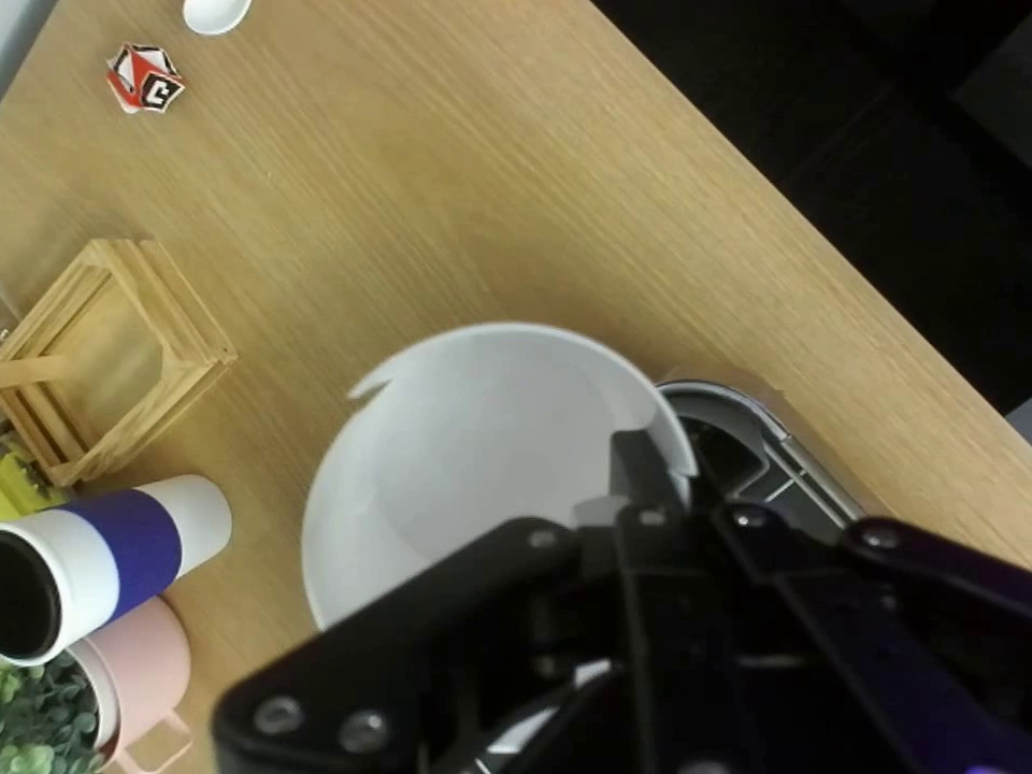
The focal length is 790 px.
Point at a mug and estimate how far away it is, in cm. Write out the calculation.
Location: (60, 568)
Edges: (80, 499), (112, 619)
Span in the image = sqrt((112 - 80)**2 + (619 - 499)**2) = 124 px
Physical span ~ 7.9 cm
Distance from the camera = focal length * physical span / span in the image = 790 * 7.9 / 124 = 50.3 cm
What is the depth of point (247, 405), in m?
0.583
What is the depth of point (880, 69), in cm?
112.2
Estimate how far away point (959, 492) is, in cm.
43.4
